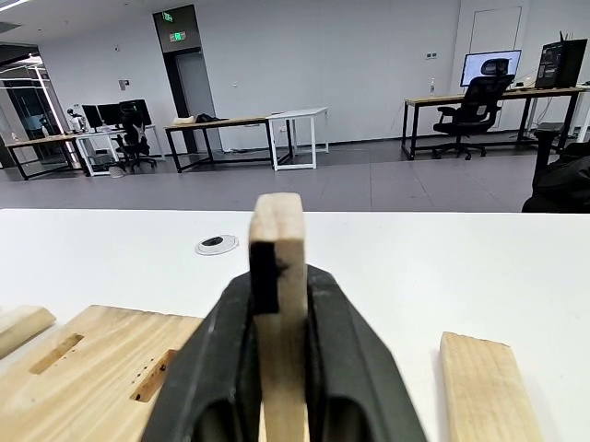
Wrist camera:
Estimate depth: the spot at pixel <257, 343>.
Looks like 0.069 m.
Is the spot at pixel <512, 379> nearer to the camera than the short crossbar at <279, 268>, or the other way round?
The short crossbar at <279, 268> is in front.
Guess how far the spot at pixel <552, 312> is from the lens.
0.208 m or so.
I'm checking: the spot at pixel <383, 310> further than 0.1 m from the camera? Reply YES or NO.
YES
